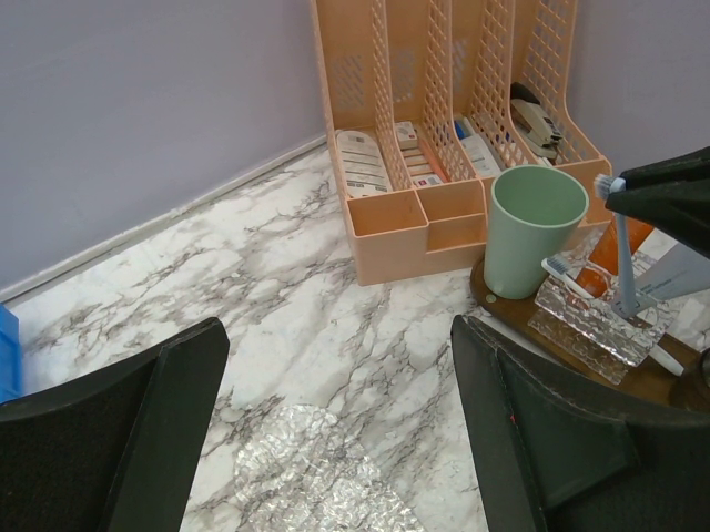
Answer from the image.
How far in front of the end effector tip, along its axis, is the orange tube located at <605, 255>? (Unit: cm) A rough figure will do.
18 cm
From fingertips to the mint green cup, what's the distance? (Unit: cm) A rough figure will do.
36 cm
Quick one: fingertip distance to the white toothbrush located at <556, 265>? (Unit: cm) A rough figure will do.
30 cm
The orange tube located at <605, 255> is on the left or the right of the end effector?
Right
